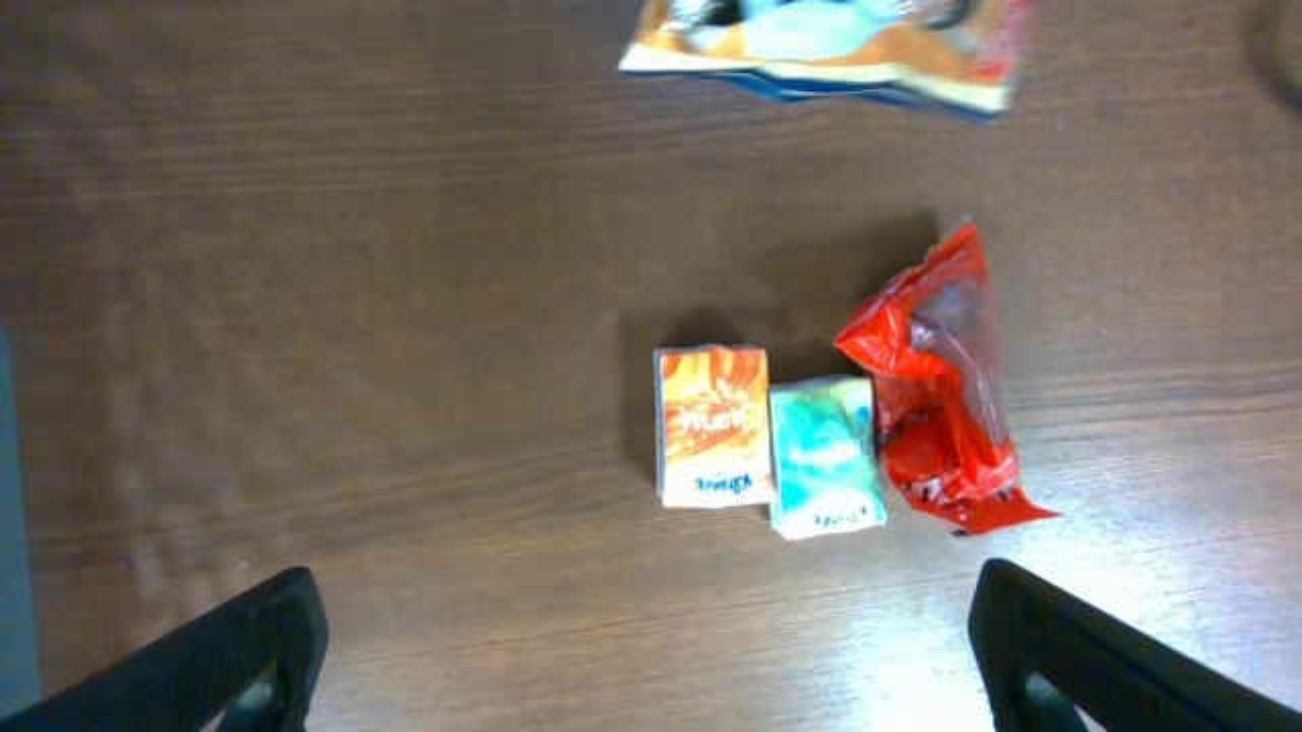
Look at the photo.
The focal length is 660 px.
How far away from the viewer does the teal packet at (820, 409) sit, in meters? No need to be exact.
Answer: 0.32 meters
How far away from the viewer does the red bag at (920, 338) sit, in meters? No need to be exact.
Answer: 0.33 meters
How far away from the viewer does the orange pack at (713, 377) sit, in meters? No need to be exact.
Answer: 0.31 meters
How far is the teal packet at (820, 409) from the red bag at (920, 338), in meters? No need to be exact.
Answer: 0.06 meters
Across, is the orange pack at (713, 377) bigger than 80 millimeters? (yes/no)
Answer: No
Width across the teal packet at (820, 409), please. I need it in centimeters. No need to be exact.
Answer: 5 centimeters
